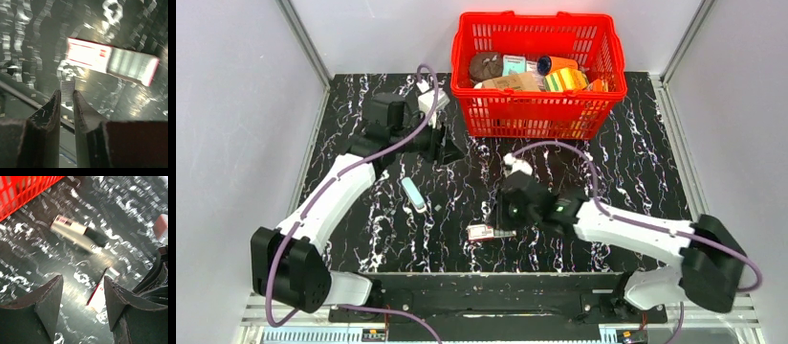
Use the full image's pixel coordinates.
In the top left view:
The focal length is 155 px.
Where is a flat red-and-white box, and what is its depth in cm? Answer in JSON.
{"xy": [111, 61], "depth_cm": 22.0}
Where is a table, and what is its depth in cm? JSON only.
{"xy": [49, 65], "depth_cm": 28.5}
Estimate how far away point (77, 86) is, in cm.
26.6
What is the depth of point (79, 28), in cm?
24.0
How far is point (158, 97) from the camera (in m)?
0.208
